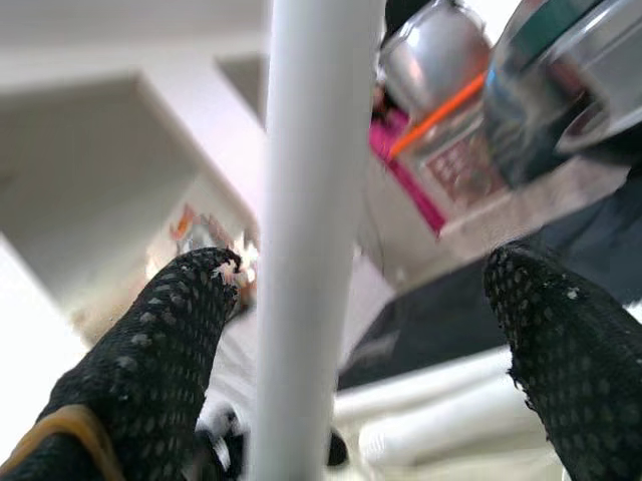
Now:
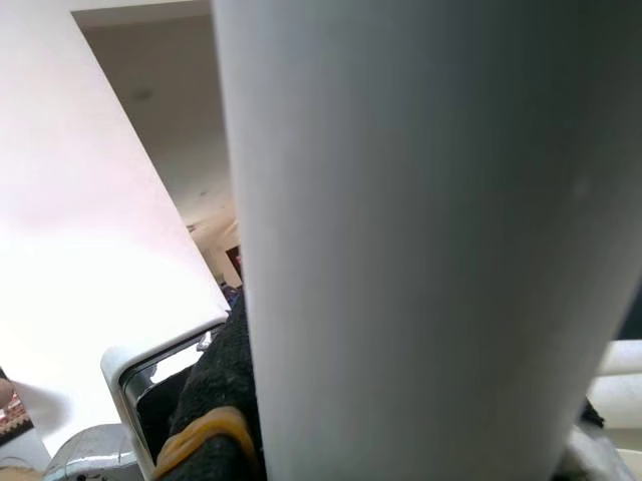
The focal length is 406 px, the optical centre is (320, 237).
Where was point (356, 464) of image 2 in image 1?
out of view
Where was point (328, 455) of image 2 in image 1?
out of view
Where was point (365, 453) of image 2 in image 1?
out of view
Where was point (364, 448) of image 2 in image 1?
out of view
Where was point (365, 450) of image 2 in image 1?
out of view
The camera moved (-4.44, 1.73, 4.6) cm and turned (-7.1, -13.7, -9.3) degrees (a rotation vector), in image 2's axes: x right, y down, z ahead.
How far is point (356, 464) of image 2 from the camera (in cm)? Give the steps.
Same point in image 1: out of view, so can't triangulate
Depth ~ 6.5 cm
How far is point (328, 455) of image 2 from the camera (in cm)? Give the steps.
Same point in image 1: out of view, so can't triangulate
Depth ~ 6.5 cm
